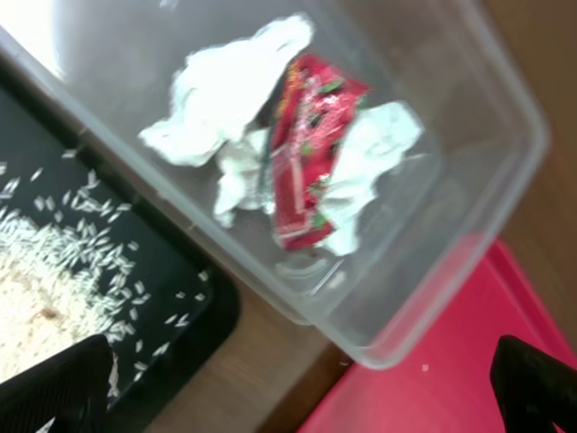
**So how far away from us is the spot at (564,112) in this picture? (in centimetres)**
39.6

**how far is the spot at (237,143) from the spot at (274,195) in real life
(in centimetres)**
4.1

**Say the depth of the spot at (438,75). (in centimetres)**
26.3

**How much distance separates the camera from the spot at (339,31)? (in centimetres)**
29.3

